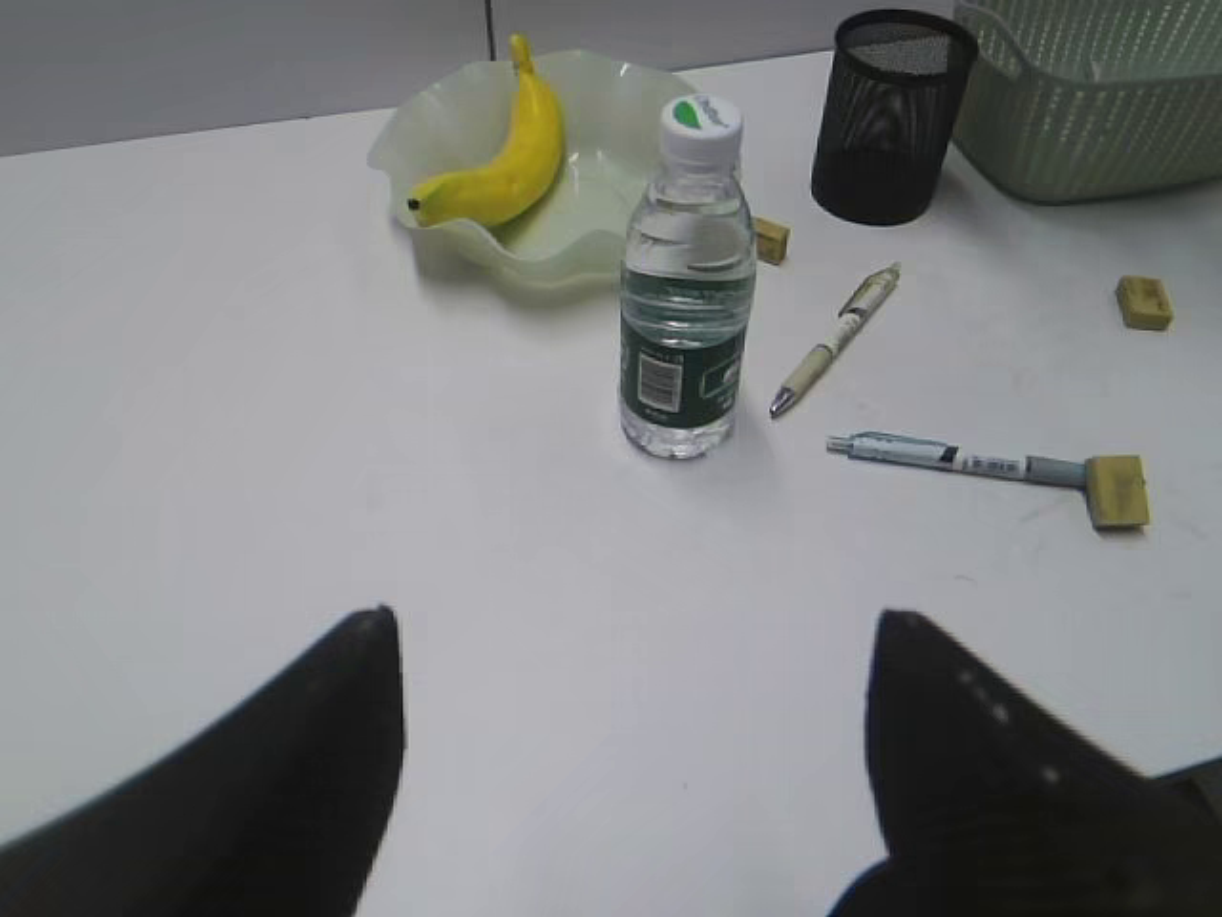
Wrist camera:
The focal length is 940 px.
Loading items starting from the right side of the image, is the bottle @ (690, 258) loaded before or after the banana?
before

If the bottle @ (690, 258) should be pushed away from the banana, do the fingers go on its left or right side in the camera image?
left

